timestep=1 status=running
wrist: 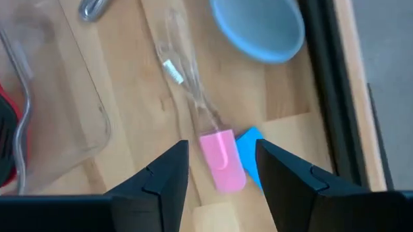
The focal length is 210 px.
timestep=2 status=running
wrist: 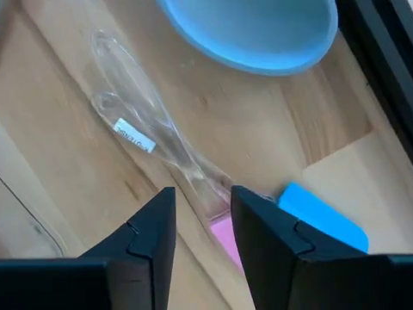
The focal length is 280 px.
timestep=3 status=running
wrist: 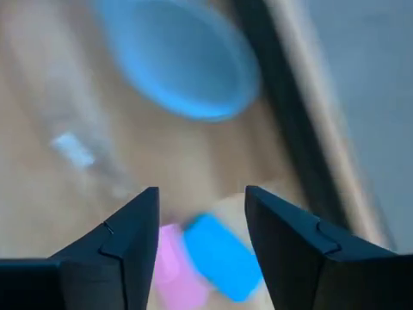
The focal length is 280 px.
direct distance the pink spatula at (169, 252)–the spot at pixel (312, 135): 4.3 inches
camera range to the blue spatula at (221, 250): 7.0 inches
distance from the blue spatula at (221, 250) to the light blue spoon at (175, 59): 4.6 inches
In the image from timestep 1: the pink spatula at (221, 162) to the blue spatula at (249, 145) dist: 1.2 inches
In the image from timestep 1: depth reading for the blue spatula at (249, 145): 7.7 inches
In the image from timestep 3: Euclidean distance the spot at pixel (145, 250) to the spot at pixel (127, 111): 4.3 inches
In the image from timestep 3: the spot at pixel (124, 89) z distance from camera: 6.6 inches
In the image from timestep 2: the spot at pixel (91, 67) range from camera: 5.8 inches
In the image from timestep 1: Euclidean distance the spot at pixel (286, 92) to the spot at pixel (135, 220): 7.0 inches
